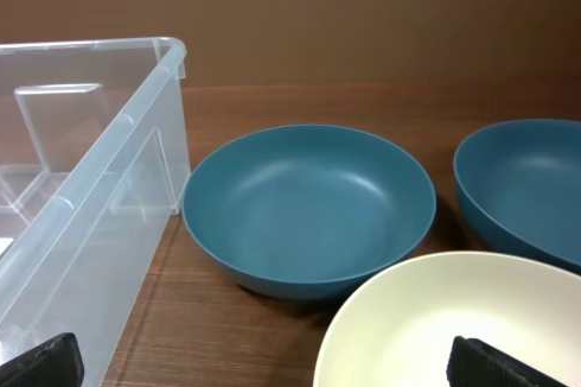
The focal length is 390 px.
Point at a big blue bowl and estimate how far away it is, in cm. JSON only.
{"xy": [308, 207], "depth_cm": 36.1}
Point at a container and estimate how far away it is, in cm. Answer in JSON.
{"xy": [45, 156], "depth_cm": 42.4}
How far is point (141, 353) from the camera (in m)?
0.265
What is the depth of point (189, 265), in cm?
32.3
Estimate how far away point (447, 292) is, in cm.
25.2
